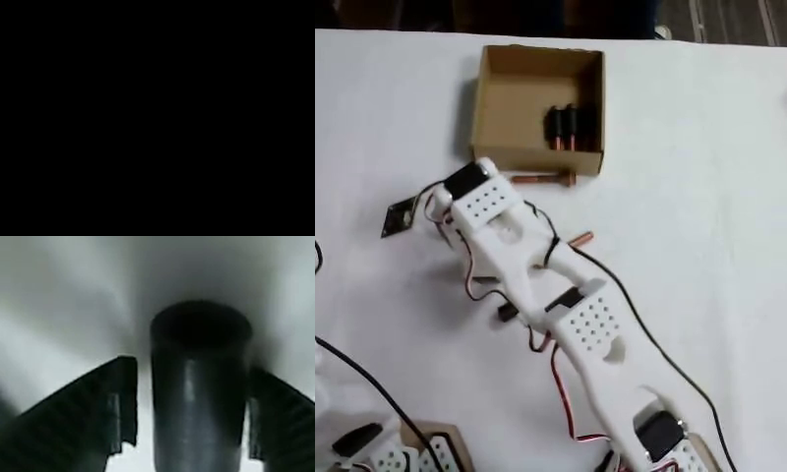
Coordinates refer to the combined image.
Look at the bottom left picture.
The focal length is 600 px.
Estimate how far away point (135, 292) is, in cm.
12.0
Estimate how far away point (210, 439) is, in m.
0.117
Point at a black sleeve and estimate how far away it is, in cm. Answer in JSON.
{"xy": [200, 400], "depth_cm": 11.3}
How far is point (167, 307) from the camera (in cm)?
12.0
